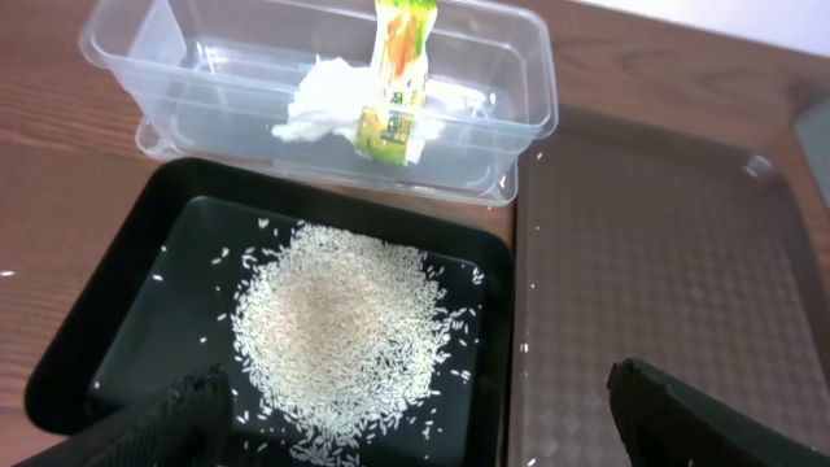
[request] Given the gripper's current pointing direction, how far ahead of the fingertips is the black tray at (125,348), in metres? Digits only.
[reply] 0.150
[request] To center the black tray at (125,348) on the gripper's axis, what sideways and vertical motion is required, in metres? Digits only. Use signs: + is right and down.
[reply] -0.199, 0.122
